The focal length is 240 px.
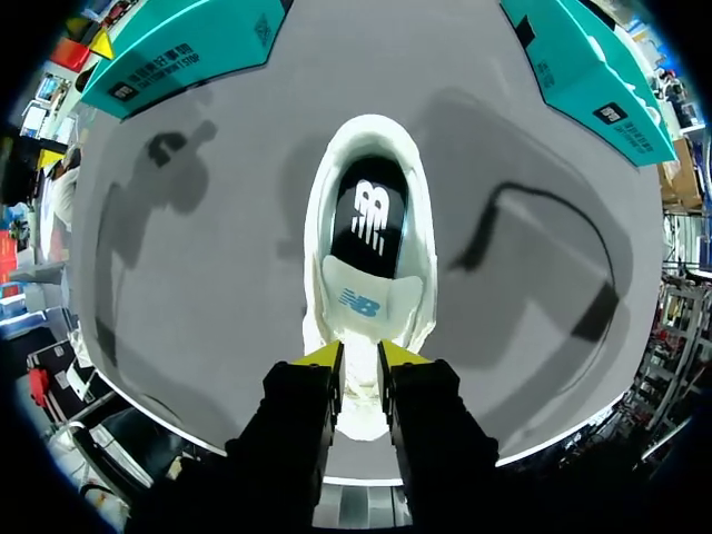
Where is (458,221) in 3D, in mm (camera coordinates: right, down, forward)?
(101, -35, 228)

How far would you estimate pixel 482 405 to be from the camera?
24.3 cm

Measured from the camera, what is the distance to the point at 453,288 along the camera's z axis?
0.233 meters

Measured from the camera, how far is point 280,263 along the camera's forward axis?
235 mm

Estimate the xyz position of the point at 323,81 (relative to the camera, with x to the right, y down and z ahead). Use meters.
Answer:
(-0.045, -0.205, 0.220)

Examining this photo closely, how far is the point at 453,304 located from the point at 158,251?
1.254 ft

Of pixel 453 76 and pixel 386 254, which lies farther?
pixel 453 76

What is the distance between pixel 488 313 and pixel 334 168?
22.1 centimetres

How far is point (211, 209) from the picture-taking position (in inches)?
9.15

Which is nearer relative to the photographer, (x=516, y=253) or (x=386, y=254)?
(x=386, y=254)

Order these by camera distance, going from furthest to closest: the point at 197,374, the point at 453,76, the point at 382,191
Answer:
the point at 197,374 → the point at 453,76 → the point at 382,191

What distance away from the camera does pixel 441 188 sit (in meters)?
0.226

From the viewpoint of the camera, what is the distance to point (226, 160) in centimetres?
22.8

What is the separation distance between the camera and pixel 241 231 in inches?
9.19

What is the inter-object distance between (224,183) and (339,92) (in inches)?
6.60

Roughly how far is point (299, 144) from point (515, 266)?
276mm

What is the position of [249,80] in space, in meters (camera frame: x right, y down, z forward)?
(-0.147, -0.231, 0.220)

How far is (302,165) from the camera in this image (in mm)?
228

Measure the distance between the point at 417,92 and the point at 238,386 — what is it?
16.82 inches

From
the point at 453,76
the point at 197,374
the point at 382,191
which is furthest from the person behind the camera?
the point at 197,374

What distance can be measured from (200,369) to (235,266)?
0.567ft

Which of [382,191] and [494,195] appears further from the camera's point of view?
[494,195]

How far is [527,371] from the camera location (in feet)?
0.784
